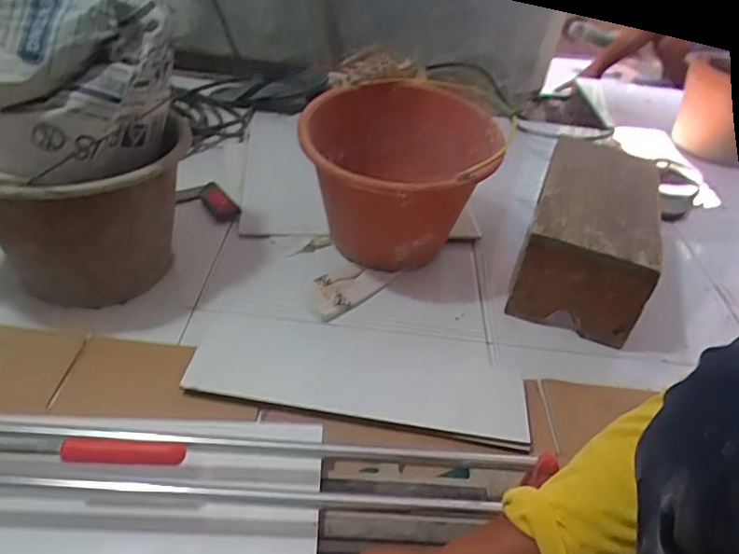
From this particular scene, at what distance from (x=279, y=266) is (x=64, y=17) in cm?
40.5

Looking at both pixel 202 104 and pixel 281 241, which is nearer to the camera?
pixel 281 241

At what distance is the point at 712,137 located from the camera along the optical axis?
1.375 meters

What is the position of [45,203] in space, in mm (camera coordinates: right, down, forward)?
(-346, -78, 604)

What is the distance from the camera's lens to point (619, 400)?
2.393 feet

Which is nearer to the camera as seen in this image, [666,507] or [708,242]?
[666,507]

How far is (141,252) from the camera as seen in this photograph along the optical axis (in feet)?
2.368

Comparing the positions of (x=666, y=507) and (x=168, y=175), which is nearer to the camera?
(x=666, y=507)

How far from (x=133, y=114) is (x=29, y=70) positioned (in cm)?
13.0

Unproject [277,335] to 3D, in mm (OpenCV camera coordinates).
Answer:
(-122, 77, 749)

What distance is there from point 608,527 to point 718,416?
0.209 metres

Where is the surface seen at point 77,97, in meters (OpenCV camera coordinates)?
(-0.303, -0.187, 0.589)

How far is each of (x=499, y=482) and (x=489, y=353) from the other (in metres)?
0.229

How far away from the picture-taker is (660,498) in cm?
24.5

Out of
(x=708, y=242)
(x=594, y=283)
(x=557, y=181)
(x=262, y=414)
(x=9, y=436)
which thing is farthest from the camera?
(x=708, y=242)

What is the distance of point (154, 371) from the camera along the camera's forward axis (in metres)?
0.668

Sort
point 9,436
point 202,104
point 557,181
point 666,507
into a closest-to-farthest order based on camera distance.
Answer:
point 666,507 < point 9,436 < point 557,181 < point 202,104

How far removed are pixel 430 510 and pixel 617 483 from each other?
163 millimetres

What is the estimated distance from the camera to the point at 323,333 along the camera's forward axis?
75.8 cm

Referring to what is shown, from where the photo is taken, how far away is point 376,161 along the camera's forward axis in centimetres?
95.4

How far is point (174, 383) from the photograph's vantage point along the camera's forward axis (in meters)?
0.660

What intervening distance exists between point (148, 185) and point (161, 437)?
0.959 feet

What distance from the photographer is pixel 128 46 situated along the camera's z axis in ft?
2.045
